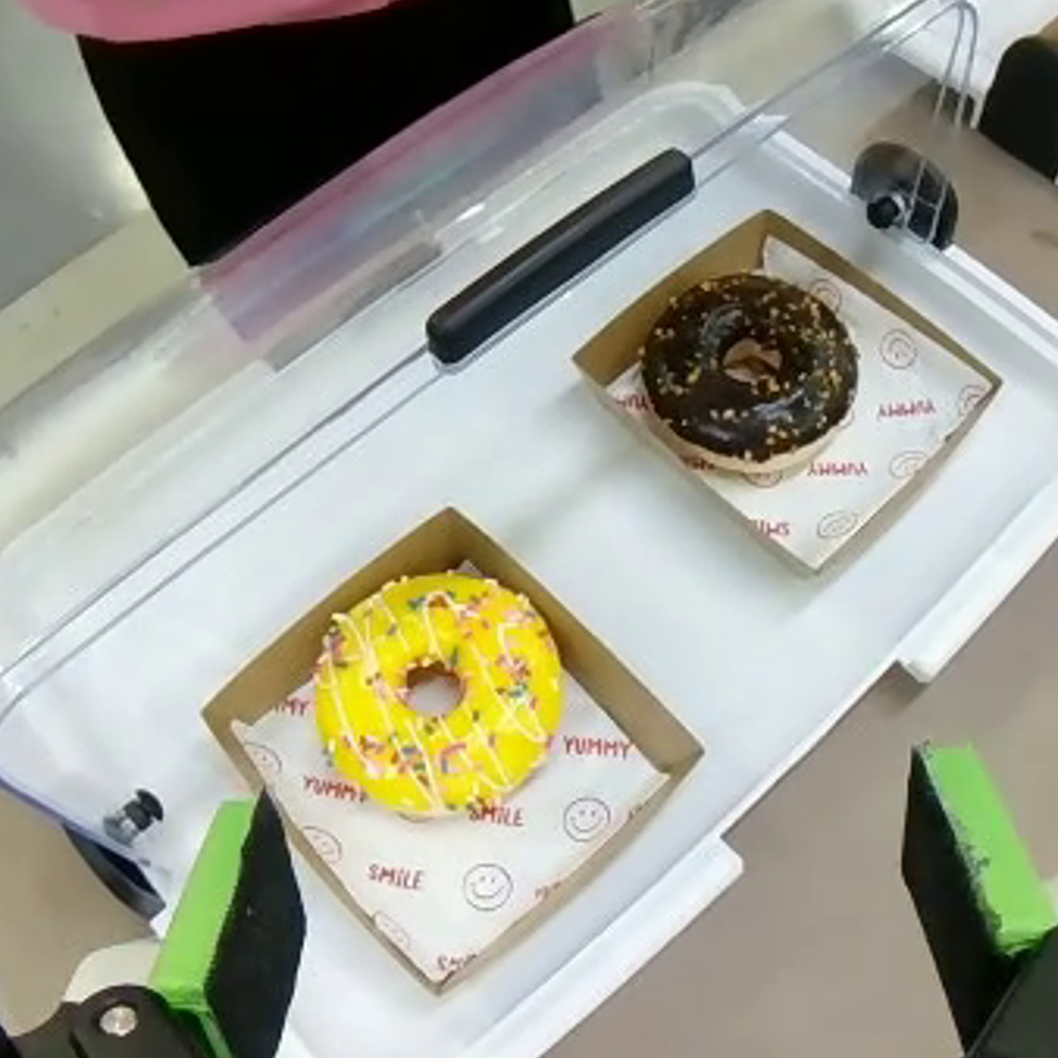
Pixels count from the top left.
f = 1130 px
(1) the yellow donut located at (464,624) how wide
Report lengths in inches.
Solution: About 3.6in, judging by the image.
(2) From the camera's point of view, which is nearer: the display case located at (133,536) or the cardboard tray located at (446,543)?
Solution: The display case, I think.
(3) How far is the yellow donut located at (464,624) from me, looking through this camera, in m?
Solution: It's roughly 0.418m from the lens.
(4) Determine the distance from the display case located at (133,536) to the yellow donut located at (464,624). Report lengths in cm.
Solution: I get 16.3cm.
